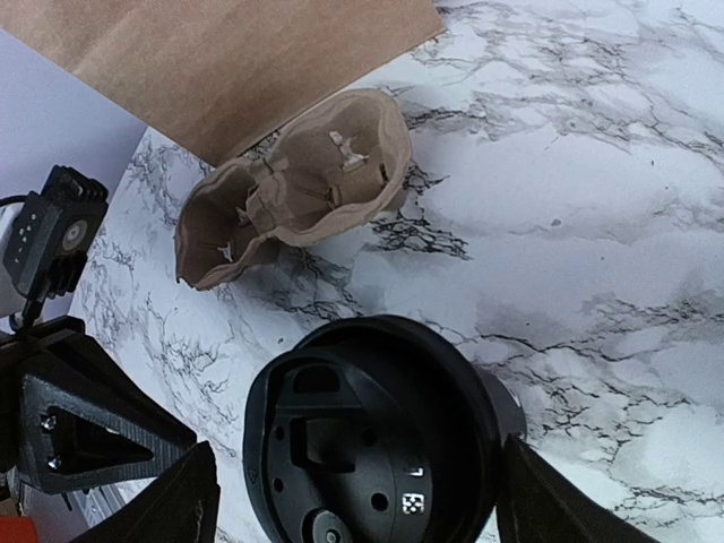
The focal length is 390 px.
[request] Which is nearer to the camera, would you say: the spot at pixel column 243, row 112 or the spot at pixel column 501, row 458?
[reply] The spot at pixel column 501, row 458
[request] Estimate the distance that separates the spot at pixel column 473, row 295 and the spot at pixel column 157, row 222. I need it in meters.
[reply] Approx. 0.374 m
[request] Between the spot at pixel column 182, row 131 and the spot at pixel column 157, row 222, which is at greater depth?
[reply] The spot at pixel column 157, row 222
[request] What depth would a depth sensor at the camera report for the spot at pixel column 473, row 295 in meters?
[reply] Approx. 0.215 m
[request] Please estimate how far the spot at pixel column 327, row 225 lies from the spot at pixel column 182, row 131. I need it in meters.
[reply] Approx. 0.201 m
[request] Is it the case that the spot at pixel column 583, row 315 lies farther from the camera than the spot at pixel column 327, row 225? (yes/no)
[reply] No
